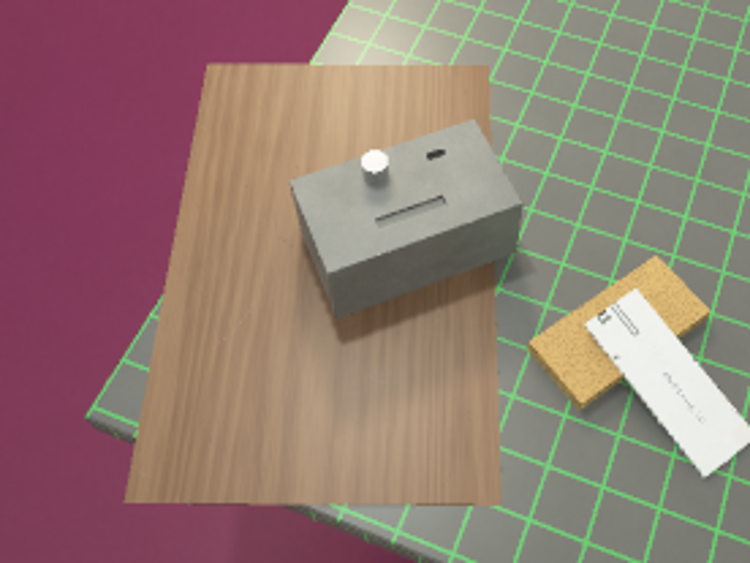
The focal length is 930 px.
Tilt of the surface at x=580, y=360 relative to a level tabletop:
0°
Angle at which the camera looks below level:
60°
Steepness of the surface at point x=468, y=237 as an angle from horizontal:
89°
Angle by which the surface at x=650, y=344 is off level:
9°
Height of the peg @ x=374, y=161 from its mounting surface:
2 centimeters
